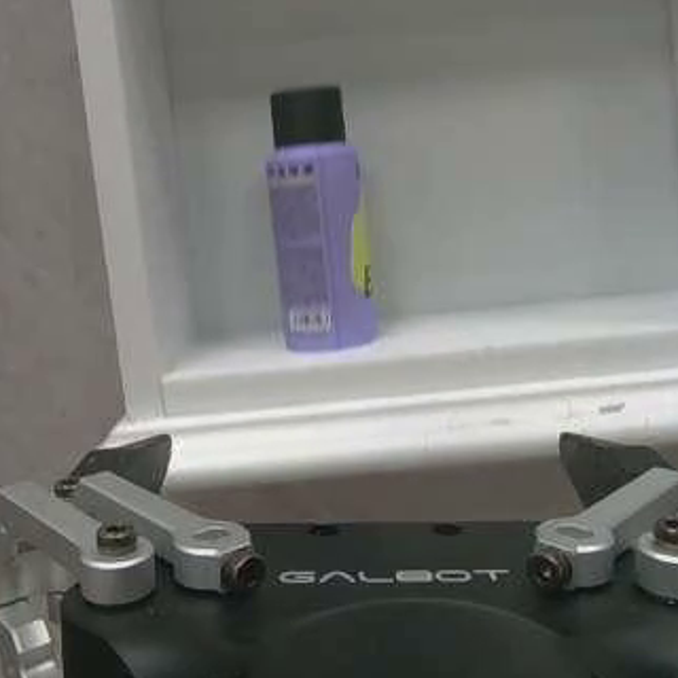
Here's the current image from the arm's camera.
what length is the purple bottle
Roughly 120 millimetres
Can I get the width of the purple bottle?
Roughly 41 millimetres
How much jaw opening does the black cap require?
Roughly 33 millimetres
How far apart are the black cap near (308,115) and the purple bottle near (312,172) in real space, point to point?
Roughly 27 millimetres
